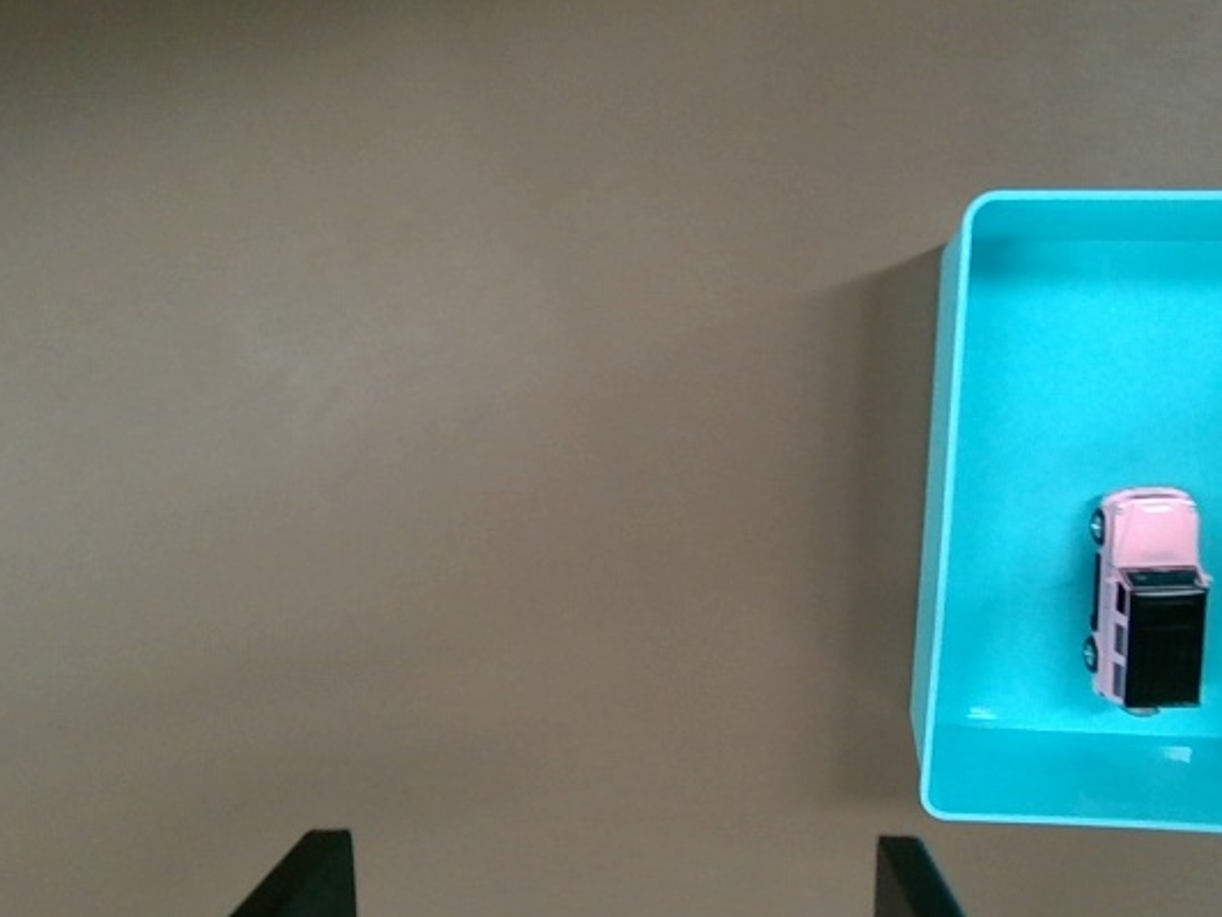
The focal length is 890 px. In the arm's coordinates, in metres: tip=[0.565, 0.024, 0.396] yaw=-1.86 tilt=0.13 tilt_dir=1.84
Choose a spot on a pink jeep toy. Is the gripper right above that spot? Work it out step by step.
Pink jeep toy: at (1145, 644)
Going straight down, the gripper lands at: (729, 511)
Error right in the picture ≈ 0.234 m
Error up in the picture ≈ -0.064 m
Picture right, in the arm's axes = (cos(yaw), sin(yaw)) = (cos(-1.86), sin(-1.86)) = (-0.285, -0.958)
Picture up, in the arm's axes = (-sin(yaw), cos(yaw)) = (0.958, -0.285)
Move = error right × picture right + error up × picture up = 0.234 × (-0.285, -0.958) + (-0.064) × (0.958, -0.285) = (-0.128, -0.206) m
New position = tip + move = (0.565, 0.024) + (-0.128, -0.206) = (0.437, -0.182) m
Length of the move = √((-0.128)² + (-0.206)²) = 0.243 m
Lined up (within 0.02 m)? 0.243 ≥ 0.02, so no
